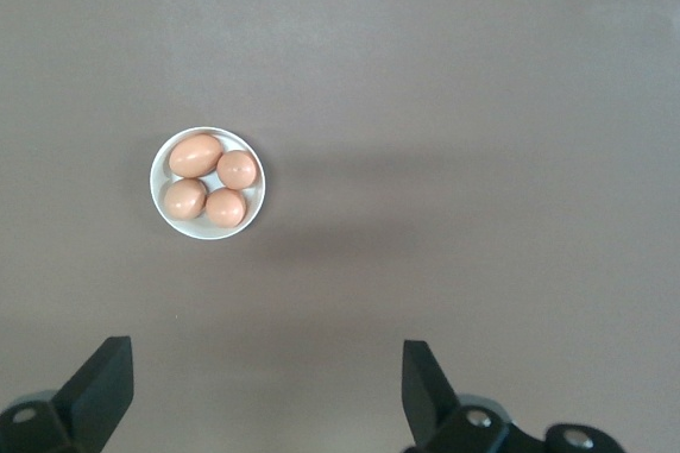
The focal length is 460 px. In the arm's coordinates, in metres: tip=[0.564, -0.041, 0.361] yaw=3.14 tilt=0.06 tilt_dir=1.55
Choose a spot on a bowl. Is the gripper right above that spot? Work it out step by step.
Bowl: at (209, 183)
Where the gripper would land: (290, 180)
Offset right in the image ~ -0.087 m
Offset up in the image ~ 0.001 m
Image right, in the arm's axes = (cos(yaw), sin(yaw)) = (cos(3.14), sin(3.14)) = (-1.000, 0.002)
Image up, in the arm's axes = (-sin(yaw), cos(yaw)) = (-0.002, -1.000)
Move = offset right * image right + offset up * image up = -0.087 * (-1.000, 0.002) + 0.001 * (-0.002, -1.000) = (0.087, -0.001) m
Goal = tip + move = (0.564, -0.041) + (0.087, -0.001) = (0.651, -0.042) m
Distance to move = sqrt(0.087**2 + (-0.001)**2) = 0.087 m
Lined up (within 0.02 m)? 0.087 >= 0.02, so no
